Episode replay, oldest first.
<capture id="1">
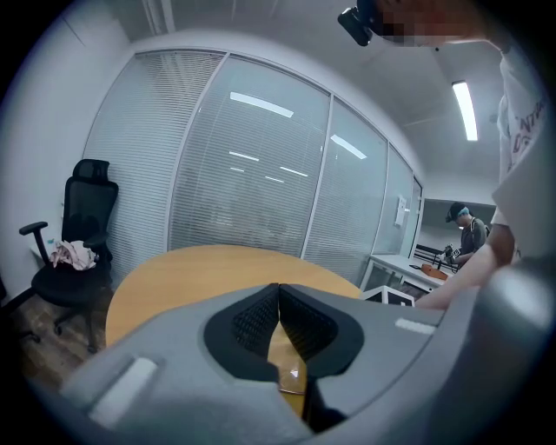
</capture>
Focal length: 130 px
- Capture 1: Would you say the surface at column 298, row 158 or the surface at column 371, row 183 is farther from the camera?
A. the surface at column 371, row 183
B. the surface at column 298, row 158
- A
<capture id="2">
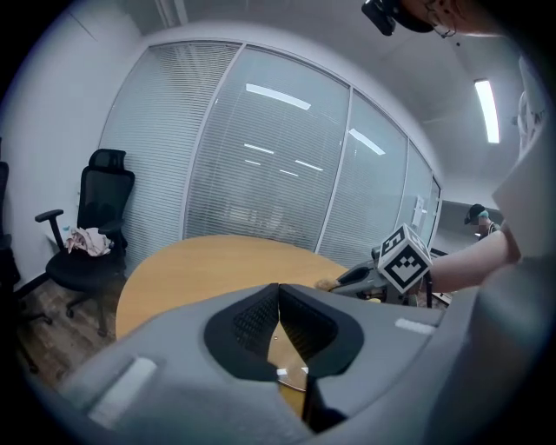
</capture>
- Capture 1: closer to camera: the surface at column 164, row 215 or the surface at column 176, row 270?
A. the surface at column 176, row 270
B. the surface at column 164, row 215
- A
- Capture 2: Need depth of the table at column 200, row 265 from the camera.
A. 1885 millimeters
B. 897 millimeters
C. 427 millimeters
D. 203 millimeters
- C
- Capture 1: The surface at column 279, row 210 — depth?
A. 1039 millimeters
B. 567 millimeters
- A
